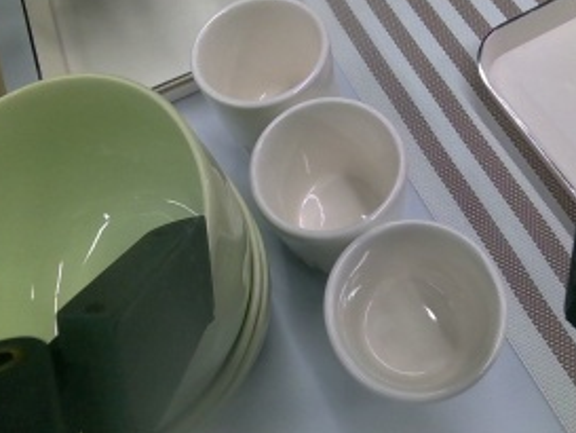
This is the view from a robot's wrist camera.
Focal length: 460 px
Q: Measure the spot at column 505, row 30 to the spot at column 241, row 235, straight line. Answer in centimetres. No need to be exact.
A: 20 centimetres.
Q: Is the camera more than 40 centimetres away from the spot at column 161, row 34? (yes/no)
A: No.
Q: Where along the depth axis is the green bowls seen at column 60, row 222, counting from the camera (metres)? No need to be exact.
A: 0.21 metres.
